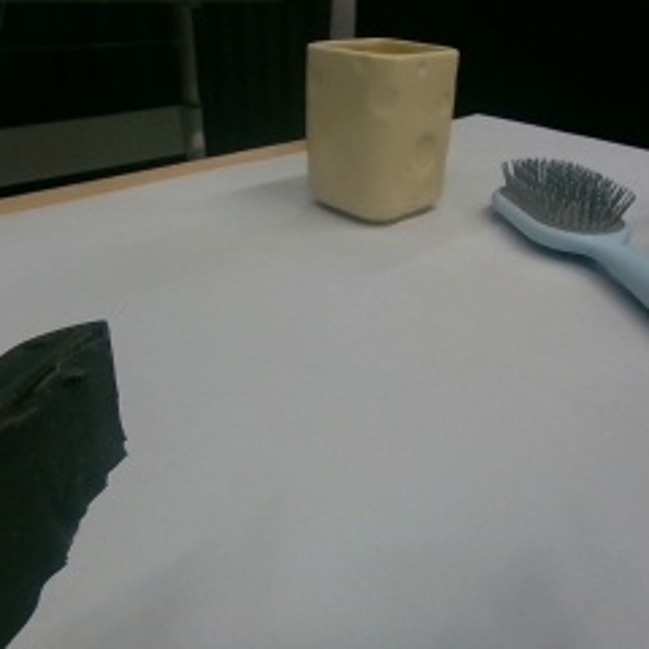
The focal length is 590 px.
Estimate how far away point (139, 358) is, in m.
0.267
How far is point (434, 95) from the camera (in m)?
0.389
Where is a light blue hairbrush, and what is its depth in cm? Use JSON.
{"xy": [561, 201], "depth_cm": 38.6}
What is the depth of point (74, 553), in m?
0.178
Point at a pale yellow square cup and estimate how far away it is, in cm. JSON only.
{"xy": [382, 79], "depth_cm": 36.4}
